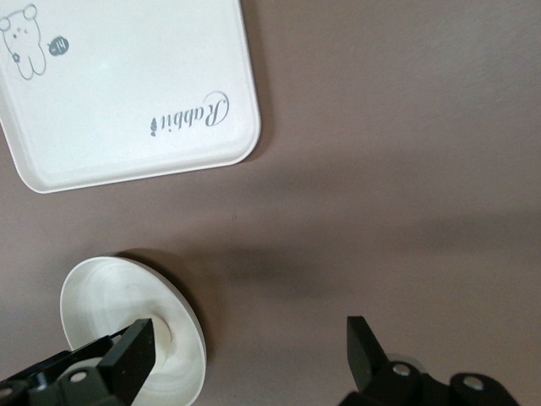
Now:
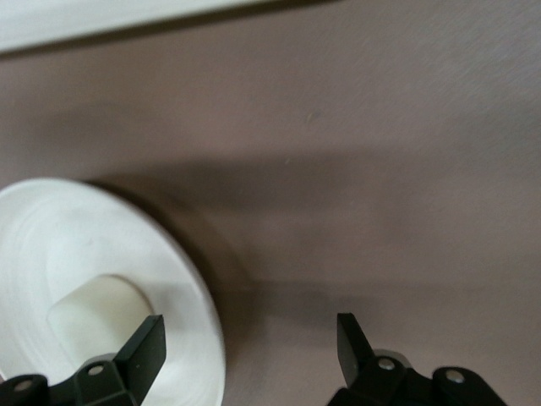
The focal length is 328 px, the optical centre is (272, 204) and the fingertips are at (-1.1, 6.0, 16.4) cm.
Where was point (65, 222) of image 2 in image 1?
[111, 277]
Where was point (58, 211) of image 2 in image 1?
[106, 271]
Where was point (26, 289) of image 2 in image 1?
[93, 316]
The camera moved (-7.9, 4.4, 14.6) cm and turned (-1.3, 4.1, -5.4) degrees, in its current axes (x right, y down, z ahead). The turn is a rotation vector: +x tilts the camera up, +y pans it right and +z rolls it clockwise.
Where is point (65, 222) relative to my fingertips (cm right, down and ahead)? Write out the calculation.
Match in image 1: (111, 277)
Lens distortion: small
With the camera's turn undone = (111, 277) rotated by (1.3, -4.1, 5.4) degrees = (75, 255)
Disparity in y = 255 − 222 = 33 px
Pixels from centre = 255 − 204 = 51 px
Depth = (focal length × move down − pixels from centre × move ahead) / disparity = (328 × 4.4 − 51 × 14.6) / 33 = (1443.2 − 744.6) / 33 = 698.6 / 33 = 21.2 cm
Right of the camera ≈ -13.6 cm
Down from the camera ≈ 1.2 cm
From the fingertips = (right, down, depth) − fingertips = (-13.6, 1.2, 21.2) − (-1.1, 6.0, 16.4) = (-12.5, -4.8, 4.8) cm
Between the fingers? no
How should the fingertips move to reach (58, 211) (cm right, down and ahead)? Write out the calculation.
Match in image 1: (106, 271)
Lens distortion: small
With the camera's turn undone = (106, 271) rotated by (1.3, -4.1, 5.4) degrees = (71, 248)
Disparity in y = 248 − 211 = 37 px
Pixels from centre = 248 − 204 = 44 px
Depth = (focal length × move down − pixels from centre × move ahead) / disparity = (328 × 4.4 − 44 × 14.6) / 37 = (1443.2 − 642.4) / 37 = 800.8 / 37 = 21.6 cm
Right of the camera = (x − centre x) × depth / focal length = (58 − 272) × 21.6 / 328 = -14.1 cm
Down from the camera = (y − centre y) × depth / focal length = (211 − 204) × 21.6 / 328 = 0.5 cm
From the fingertips = (right, down, depth) − fingertips = (-14.1, 0.5, 21.6) − (-1.1, 6.0, 16.4) = (-13.0, -5.5, 5.2) cm
Between the fingers? no
